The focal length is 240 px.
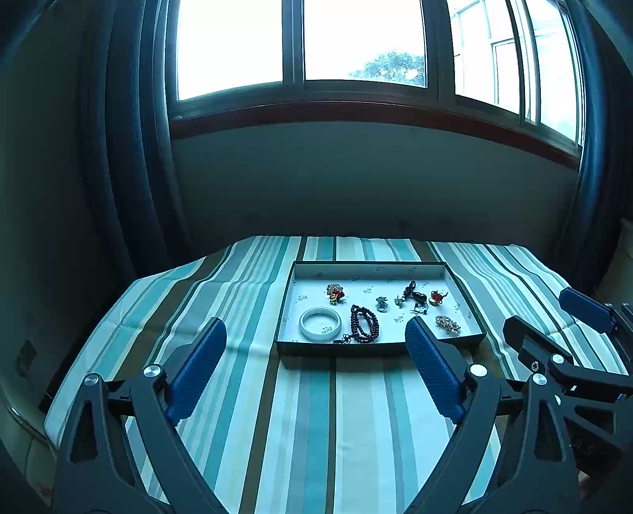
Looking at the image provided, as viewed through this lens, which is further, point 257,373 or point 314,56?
point 314,56

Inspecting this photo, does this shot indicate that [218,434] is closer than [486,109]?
Yes

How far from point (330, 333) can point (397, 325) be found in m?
0.118

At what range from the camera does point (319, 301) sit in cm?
44.3

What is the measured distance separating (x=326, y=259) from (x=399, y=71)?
2.731ft

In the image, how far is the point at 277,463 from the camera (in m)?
0.199

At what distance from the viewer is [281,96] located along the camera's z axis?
75.0cm

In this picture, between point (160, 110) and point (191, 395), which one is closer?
point (191, 395)

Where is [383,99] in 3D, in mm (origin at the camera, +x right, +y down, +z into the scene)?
(241, -557, 710)

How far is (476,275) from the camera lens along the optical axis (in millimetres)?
502

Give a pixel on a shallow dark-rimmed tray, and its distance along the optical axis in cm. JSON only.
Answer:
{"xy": [380, 349], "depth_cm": 31.8}

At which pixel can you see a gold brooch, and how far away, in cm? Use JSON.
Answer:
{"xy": [447, 324], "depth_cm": 35.8}

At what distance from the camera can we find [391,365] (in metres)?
0.317

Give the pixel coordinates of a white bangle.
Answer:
[319,323]

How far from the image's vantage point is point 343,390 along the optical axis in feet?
0.948

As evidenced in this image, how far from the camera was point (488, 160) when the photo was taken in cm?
73.8

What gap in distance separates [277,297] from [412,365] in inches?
10.74

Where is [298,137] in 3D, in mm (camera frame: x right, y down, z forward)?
(-60, -406, 763)

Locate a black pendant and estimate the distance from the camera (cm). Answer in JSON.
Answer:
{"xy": [414, 293], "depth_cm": 43.8}

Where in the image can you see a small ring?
[381, 306]

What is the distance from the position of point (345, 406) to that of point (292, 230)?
747mm

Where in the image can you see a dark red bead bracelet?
[365,329]

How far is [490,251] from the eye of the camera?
61.8 centimetres
